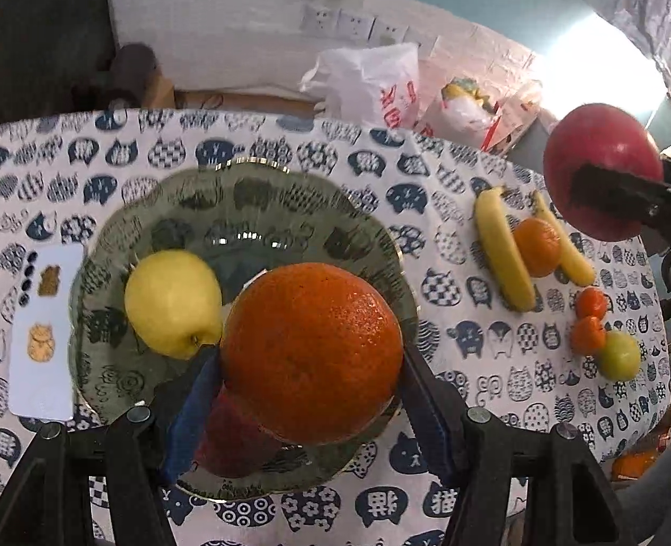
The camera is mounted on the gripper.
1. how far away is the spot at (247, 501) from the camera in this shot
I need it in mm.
About 178mm.
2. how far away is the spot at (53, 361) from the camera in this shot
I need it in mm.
About 179mm.
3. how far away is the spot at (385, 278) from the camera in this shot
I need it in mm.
About 246mm.
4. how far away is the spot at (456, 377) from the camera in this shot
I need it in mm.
About 238mm.
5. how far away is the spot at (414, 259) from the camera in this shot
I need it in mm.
About 277mm.
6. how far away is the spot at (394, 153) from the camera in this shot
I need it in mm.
About 326mm.
